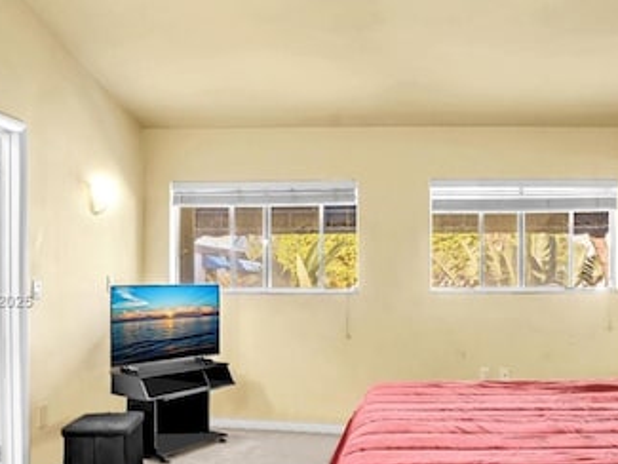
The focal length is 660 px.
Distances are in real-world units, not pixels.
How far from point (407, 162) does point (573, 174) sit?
1.28 meters

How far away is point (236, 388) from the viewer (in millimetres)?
5353

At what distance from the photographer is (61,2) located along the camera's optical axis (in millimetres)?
4115

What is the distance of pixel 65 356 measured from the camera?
4.34m

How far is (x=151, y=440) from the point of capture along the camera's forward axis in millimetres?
4614

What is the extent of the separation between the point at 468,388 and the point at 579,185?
2.51 m

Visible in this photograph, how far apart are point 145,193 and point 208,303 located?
1144mm

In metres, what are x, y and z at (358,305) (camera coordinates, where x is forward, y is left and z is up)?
(5.16, -0.40, -0.58)

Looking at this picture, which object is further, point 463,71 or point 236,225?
point 236,225

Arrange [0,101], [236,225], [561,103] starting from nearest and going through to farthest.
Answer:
[0,101], [561,103], [236,225]

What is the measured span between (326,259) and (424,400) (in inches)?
99.7

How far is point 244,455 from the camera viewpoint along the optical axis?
4.48 metres

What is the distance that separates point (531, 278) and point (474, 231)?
22.9 inches

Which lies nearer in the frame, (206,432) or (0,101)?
(0,101)

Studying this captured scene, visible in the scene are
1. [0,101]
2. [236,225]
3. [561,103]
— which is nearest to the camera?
[0,101]

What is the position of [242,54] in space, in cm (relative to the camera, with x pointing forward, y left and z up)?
(442, 40, 111)

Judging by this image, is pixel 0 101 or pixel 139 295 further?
pixel 139 295

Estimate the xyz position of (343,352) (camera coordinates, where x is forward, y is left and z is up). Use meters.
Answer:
(5.15, -0.28, -0.96)

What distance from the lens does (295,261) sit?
5355 millimetres

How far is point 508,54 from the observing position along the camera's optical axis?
4.10 m

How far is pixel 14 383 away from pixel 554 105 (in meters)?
3.91

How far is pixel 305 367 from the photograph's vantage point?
5210 millimetres

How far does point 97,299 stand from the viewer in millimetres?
4765
